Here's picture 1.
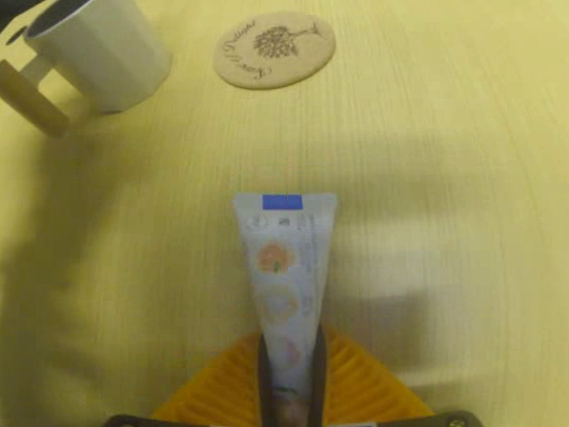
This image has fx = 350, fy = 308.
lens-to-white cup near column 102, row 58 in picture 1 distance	18.2 cm.
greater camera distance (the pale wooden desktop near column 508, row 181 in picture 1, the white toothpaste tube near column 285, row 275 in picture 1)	The pale wooden desktop.
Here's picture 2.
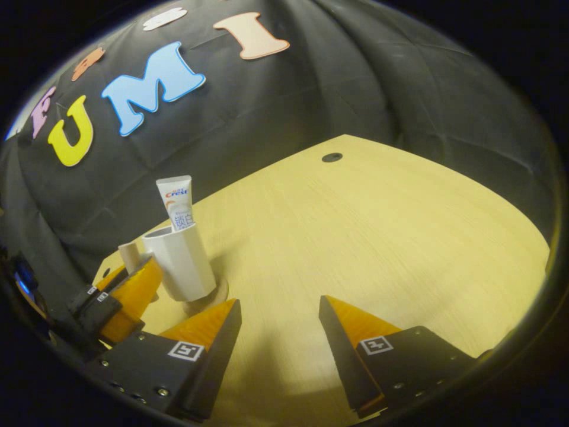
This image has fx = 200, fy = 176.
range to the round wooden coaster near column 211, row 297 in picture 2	24.1 cm.
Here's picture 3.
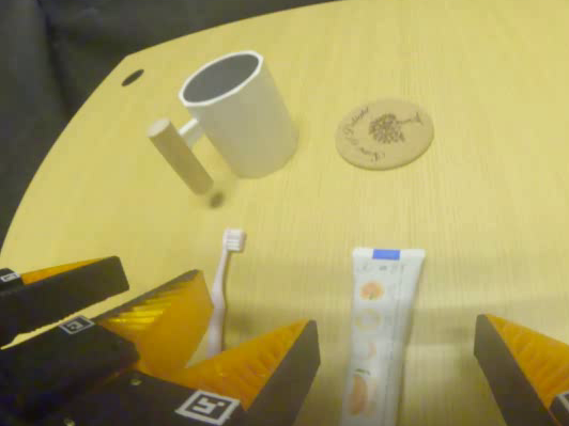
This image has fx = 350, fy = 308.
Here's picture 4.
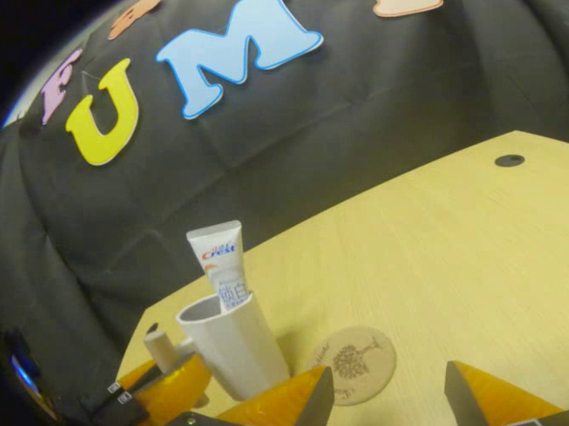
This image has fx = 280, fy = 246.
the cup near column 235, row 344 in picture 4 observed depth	20.2 cm.
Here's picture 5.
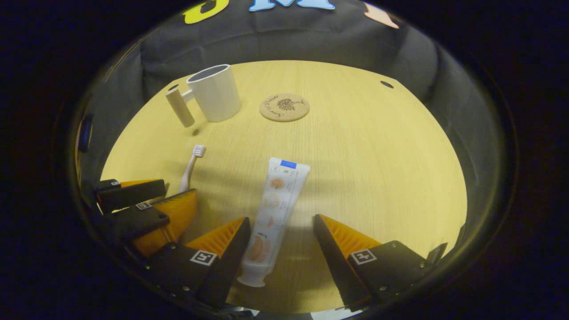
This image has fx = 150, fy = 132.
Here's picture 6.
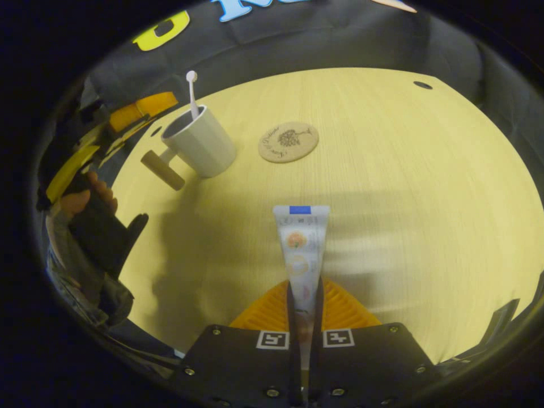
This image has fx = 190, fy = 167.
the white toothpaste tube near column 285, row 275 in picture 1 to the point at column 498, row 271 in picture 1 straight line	11.3 cm.
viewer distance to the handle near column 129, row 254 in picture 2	15.3 cm.
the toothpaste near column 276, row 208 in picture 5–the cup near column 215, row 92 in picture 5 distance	21.3 cm.
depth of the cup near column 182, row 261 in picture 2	20.0 cm.
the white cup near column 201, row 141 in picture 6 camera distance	22.4 cm.
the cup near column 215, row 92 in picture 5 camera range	17.9 cm.
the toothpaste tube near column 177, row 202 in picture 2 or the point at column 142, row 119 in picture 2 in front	The toothpaste tube near column 177, row 202 in picture 2.
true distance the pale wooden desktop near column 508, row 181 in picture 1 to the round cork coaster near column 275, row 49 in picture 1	18.7 cm.
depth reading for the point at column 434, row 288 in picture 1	15.5 cm.
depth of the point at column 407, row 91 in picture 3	32.6 cm.
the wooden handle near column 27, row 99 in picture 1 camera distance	16.1 cm.
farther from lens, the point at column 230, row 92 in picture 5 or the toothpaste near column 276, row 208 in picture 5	The point at column 230, row 92 in picture 5.
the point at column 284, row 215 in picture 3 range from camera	29.8 cm.
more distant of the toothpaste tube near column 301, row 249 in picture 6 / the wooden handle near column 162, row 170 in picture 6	The wooden handle.
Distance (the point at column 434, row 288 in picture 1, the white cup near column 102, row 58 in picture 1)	25.8 cm.
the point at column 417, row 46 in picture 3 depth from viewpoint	36.6 cm.
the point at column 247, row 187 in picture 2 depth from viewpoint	51.9 cm.
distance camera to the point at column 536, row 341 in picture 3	10.0 cm.
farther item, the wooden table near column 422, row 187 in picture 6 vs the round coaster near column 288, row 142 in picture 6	The round coaster.
